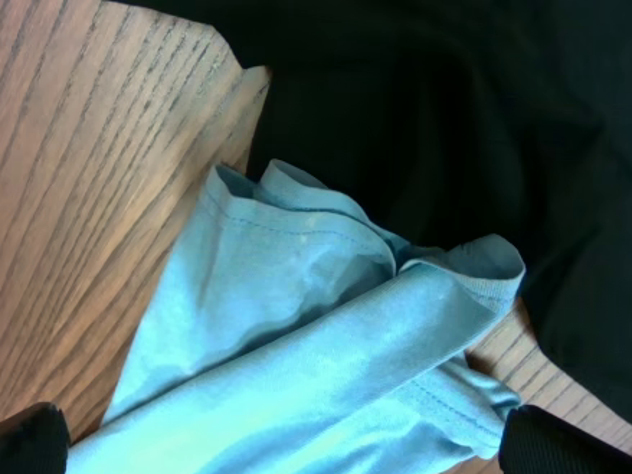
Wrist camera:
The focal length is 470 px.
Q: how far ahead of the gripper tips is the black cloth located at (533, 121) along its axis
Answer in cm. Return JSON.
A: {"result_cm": 9.1}
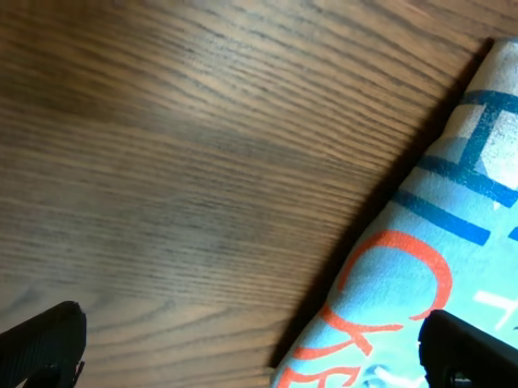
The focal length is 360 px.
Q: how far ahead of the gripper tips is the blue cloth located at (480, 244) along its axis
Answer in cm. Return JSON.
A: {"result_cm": 6.3}
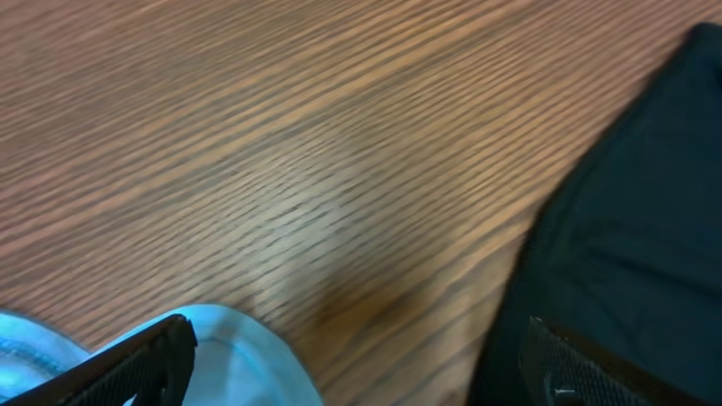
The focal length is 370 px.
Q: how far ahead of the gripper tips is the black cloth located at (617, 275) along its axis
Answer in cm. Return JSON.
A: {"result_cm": 5.8}
